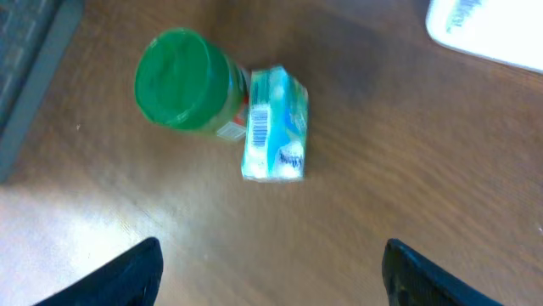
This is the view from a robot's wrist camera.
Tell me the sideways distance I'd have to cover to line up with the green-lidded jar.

5cm to the left

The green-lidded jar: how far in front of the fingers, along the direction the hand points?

11cm

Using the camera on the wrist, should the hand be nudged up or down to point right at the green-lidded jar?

Up

